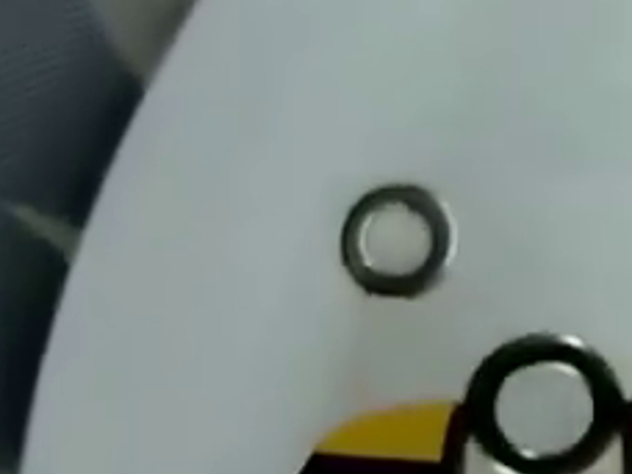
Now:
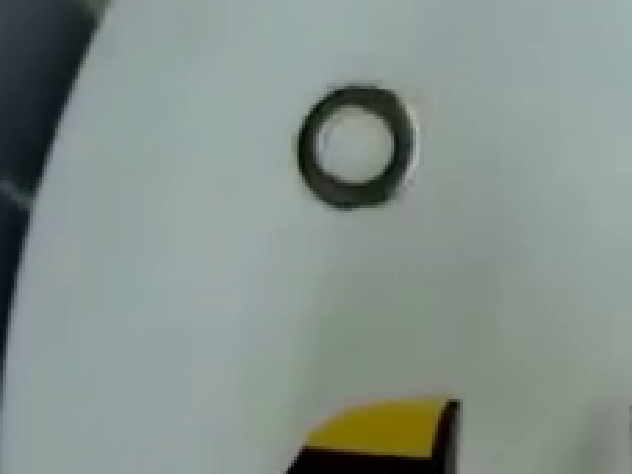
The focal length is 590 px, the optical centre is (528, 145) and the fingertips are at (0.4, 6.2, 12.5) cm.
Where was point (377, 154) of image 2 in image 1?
[415, 251]
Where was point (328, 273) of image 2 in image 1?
[361, 351]
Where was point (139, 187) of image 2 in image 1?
[181, 256]
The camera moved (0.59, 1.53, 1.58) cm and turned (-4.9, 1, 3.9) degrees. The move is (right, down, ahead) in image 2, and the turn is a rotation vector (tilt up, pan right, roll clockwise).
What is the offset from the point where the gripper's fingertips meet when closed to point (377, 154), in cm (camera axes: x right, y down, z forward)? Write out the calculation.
In image 1: (415, 251)
Lens distortion: small
Without the rotation = (415, 251) rotated by (4.9, -1, -3.9) degrees = (411, 208)
Parallax in y = 208 − 154 = 54 px
Pixels from centre = 208 − 145 = 63 px
Depth = (focal length × move down − pixels from centre × move ahead) / parallax = (590 × 1.53 − 63 × 1.58) / 54 = (902.7 − 99.54) / 54 = 803.16 / 54 = 14.9 cm
Right of the camera = (x − centre x) × depth / focal length = (377 − 528) × 14.9 / 590 = -3.8 cm
Down from the camera = (y − centre y) × depth / focal length = (154 − 145) × 14.9 / 590 = 0.2 cm
Offset = (right, down, depth) − fingertips = (-3.8, 0.2, 14.9) − (0.4, 6.2, 12.5) = (-4.2, -6.0, 2.4) cm
Between the fingers? no
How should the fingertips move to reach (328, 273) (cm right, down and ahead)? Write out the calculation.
In image 1: (361, 351)
Lens distortion: noticeable, but triangulation still works here
Without the rotation = (361, 351) rotated by (4.9, -1, -3.9) degrees = (367, 308)
Parallax in x = 367 − 328 = 39 px
Pixels from centre = 367 − 528 = -161 px
Depth = (focal length × move right − pixels from centre × move ahead) / parallax = (590 × 0.59 − (-161) × 1.58) / 39 = (348.1 − (-254.38)) / 39 = 602.48 / 39 = 15.4 cm
Right of the camera ≈ -5.5 cm
Down from the camera ≈ 3.5 cm
Offset = (right, down, depth) − fingertips = (-5.5, 3.5, 15.4) − (0.4, 6.2, 12.5) = (-5.9, -2.7, 2.9) cm
Between the fingers? no
